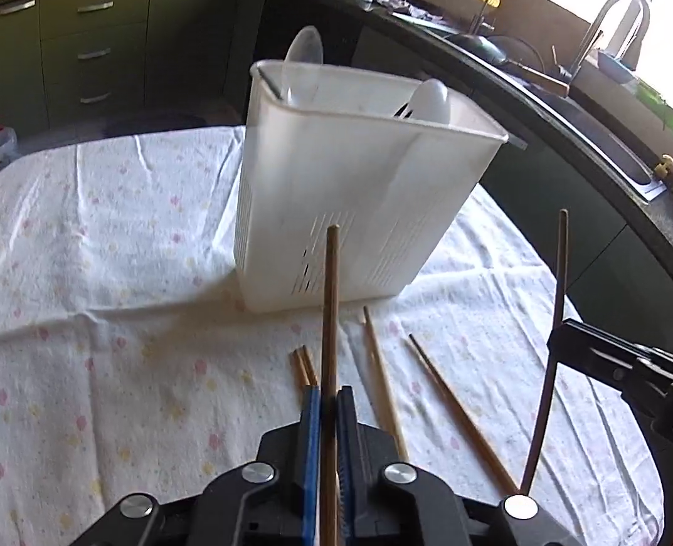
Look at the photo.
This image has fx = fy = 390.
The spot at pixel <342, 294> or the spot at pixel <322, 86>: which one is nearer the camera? The nearer to the camera, of the spot at pixel <342, 294> and the spot at pixel <322, 86>, is the spot at pixel <322, 86>.
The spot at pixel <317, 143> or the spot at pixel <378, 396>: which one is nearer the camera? The nearer to the camera, of the spot at pixel <317, 143> and the spot at pixel <378, 396>, is the spot at pixel <317, 143>.
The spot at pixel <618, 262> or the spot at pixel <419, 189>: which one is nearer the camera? The nearer to the camera, of the spot at pixel <618, 262> and the spot at pixel <419, 189>, is the spot at pixel <419, 189>.
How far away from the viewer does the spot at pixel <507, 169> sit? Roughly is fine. The depth at the spot at pixel <507, 169> is 0.69 metres.
